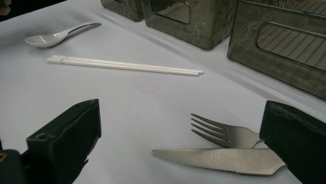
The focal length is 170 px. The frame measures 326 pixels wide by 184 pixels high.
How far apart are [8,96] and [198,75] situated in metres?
0.267

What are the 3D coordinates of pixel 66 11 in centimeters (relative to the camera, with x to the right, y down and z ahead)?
(-24.8, -21.1, 42.9)

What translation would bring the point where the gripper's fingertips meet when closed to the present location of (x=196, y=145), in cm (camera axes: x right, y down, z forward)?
(2.2, 4.1, 4.1)

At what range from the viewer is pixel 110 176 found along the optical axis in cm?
14.6

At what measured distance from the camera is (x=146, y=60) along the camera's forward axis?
248 mm

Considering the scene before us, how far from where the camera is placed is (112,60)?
260 millimetres

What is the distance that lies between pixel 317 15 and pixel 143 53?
200mm

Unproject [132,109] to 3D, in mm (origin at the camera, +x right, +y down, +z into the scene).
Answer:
(-34, 20, 191)

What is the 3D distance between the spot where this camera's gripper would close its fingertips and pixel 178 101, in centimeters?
7.8

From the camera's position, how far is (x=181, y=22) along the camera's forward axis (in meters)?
0.247

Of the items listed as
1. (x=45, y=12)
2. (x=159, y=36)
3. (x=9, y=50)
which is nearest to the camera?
(x=159, y=36)

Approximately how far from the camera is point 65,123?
6.1cm

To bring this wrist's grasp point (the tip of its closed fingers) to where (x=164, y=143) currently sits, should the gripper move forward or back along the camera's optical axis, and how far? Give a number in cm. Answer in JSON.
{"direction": "forward", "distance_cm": 4.7}

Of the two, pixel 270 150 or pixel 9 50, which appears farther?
pixel 9 50

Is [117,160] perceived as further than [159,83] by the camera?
No

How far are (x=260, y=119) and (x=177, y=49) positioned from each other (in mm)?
150

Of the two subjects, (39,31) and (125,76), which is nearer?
(125,76)

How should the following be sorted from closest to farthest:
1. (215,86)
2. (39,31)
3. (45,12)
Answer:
1. (215,86)
2. (39,31)
3. (45,12)

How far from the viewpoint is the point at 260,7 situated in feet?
0.533

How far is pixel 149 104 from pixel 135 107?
16mm

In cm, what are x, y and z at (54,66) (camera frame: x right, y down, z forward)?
(-17.7, -4.3, 27.1)

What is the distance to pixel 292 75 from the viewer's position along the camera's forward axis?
0.574ft

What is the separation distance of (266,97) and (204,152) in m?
0.093

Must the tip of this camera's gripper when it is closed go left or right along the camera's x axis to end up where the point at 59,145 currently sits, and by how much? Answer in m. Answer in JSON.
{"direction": "left", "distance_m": 0.043}

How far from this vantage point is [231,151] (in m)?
0.144

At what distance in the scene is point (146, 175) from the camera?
0.468ft

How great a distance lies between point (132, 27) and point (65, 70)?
0.482 ft
